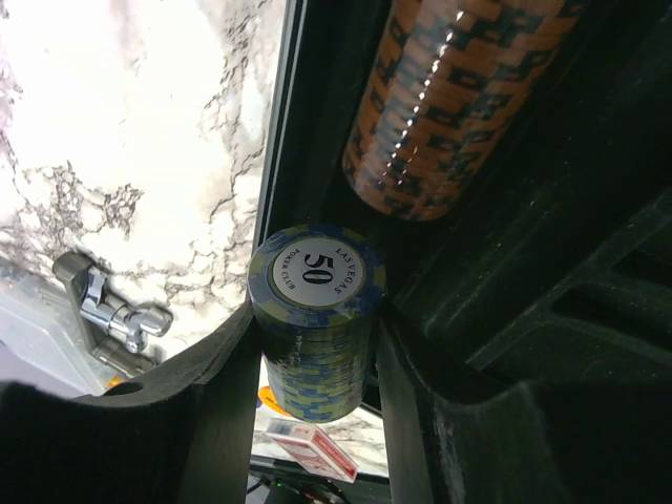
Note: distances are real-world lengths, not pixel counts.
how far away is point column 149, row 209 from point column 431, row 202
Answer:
~20.4 cm
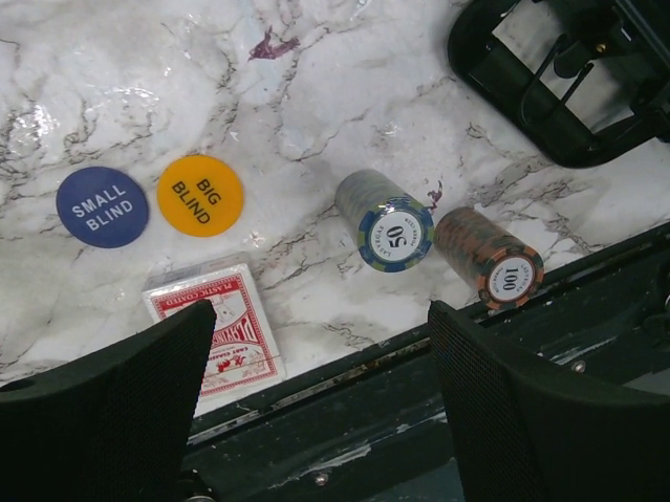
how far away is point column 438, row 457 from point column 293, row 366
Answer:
~17.0 cm
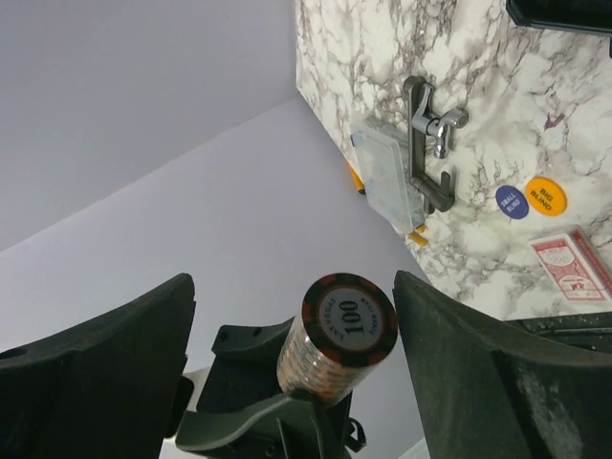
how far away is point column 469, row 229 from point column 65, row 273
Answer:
~88.2 cm
